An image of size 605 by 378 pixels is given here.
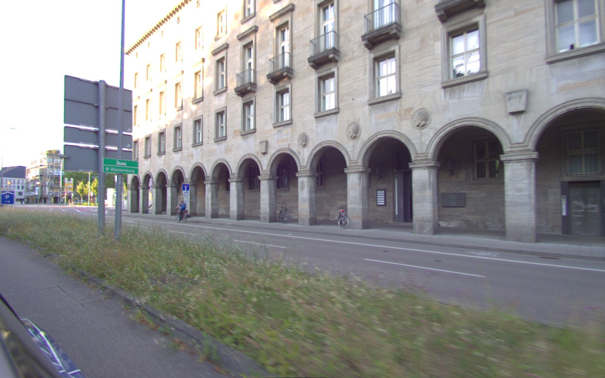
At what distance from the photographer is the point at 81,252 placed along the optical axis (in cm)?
773

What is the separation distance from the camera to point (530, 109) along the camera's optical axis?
11591 millimetres

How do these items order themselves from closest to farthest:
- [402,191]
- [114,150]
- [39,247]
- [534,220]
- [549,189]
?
[39,247]
[114,150]
[534,220]
[549,189]
[402,191]

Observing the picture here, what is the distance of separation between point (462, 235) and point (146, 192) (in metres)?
33.9

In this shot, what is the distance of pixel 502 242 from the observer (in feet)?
37.7

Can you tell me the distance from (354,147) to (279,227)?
20.7 ft

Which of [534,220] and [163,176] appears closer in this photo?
[534,220]

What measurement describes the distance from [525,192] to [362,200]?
696 cm

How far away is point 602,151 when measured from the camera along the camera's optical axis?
13.0 m

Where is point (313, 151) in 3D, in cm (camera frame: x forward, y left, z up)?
(1869, -90, 209)

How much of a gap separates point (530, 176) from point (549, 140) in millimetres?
3843

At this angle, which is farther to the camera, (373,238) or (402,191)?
(402,191)

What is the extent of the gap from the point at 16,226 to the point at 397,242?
15476 millimetres

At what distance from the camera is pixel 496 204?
15262 millimetres

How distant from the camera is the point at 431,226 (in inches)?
551

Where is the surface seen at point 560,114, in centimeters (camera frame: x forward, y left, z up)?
(1137, -951, 257)

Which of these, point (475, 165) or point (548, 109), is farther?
point (475, 165)

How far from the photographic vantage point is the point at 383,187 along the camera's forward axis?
19.4 m

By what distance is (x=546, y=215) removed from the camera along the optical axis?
13908 millimetres

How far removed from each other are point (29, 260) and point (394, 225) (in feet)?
52.9

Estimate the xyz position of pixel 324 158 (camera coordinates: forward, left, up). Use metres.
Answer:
(22.51, -1.88, 2.02)

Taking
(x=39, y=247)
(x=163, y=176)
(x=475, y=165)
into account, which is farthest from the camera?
(x=163, y=176)

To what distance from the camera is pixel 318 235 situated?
1566cm
